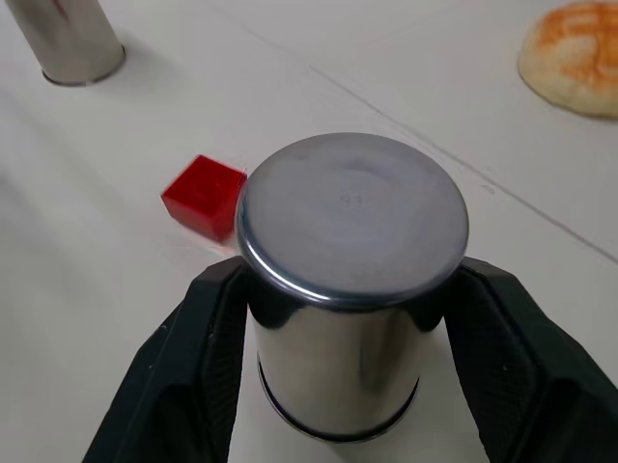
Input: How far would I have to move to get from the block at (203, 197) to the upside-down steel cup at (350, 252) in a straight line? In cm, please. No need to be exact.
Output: 13 cm
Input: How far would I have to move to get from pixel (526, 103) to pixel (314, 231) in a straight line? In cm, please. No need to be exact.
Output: 26 cm
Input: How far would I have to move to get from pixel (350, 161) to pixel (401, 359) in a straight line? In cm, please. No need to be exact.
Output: 5 cm
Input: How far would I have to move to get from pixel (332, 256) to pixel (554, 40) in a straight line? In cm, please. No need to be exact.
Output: 30 cm
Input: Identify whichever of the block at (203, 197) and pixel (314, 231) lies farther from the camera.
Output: the block at (203, 197)
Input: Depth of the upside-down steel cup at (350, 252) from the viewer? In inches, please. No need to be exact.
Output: 3 in
